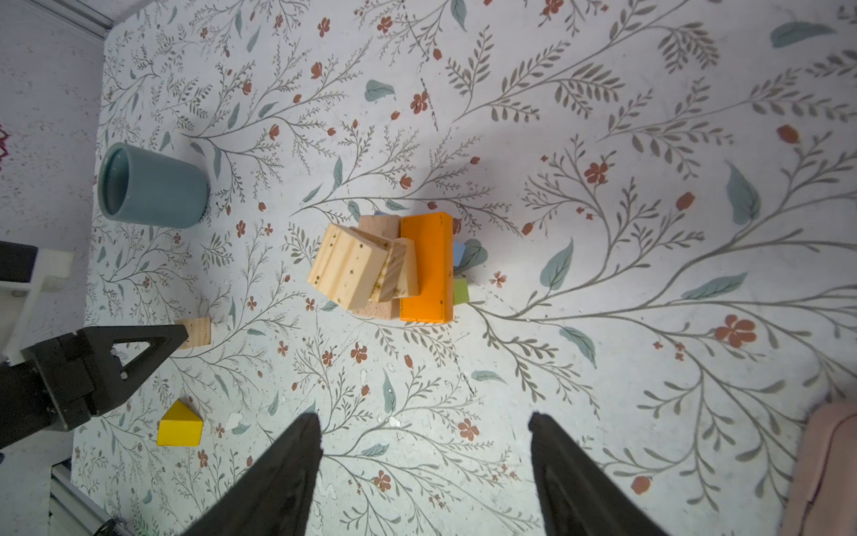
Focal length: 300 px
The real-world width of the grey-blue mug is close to 7.3 cm.
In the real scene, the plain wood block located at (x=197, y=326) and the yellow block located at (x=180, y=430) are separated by 11.2 cm, point to point.
